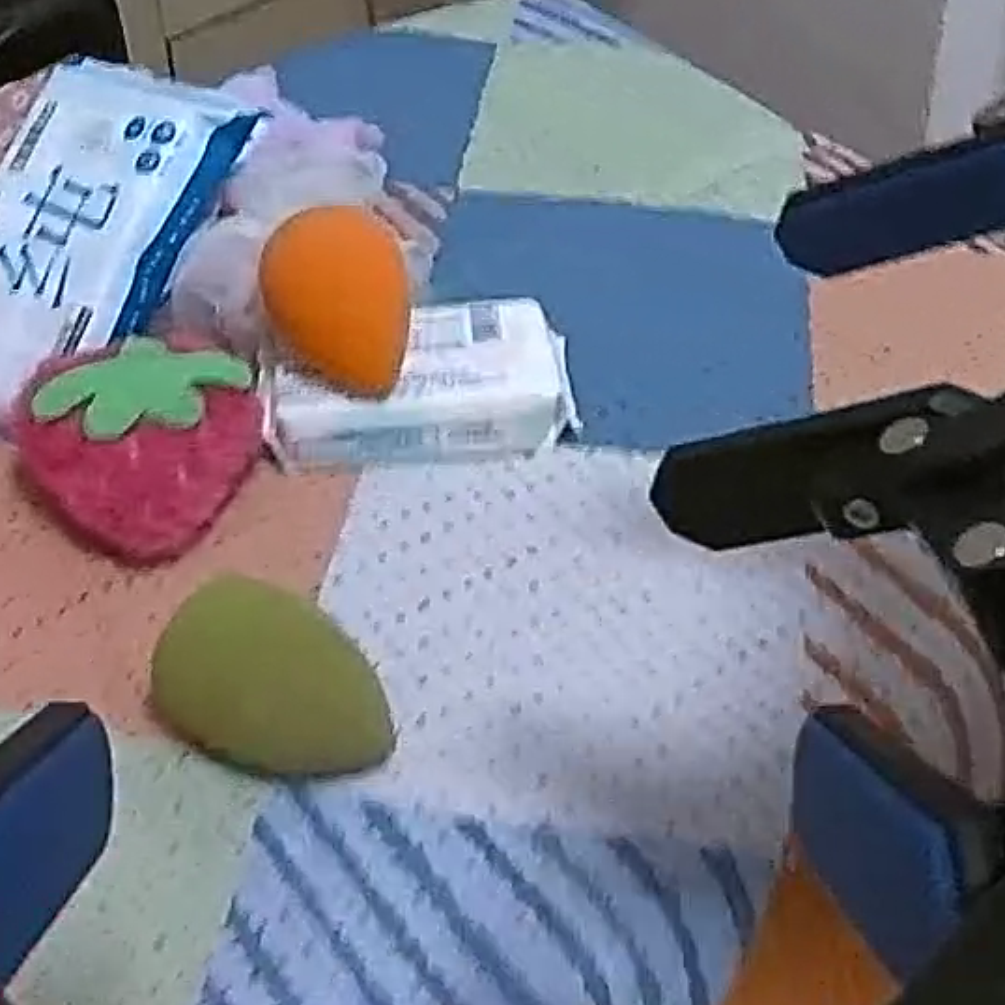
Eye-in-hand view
Sweeping a ruler's edge top-to-bottom across the picture, which object does it meet first, the pink plush strawberry near (137,441) or the green egg-shaped sponge?
A: the green egg-shaped sponge
B: the pink plush strawberry
B
Which vertical line of a 3x3 composition grid lies farther from the pink plush strawberry near (137,441): right or left?
A: left
B: right
B
If the robot shifts sideways to the camera's left, does it go away from or toward the green egg-shaped sponge?
A: toward
B: away from
A
